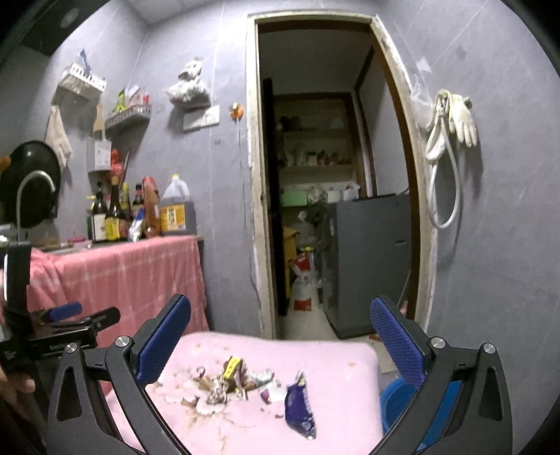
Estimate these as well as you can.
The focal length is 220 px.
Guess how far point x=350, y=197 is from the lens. 1938 mm
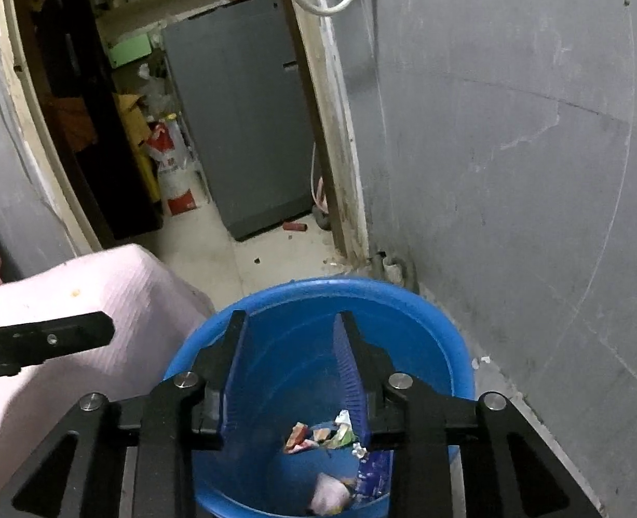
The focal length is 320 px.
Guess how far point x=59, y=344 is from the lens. 109 mm
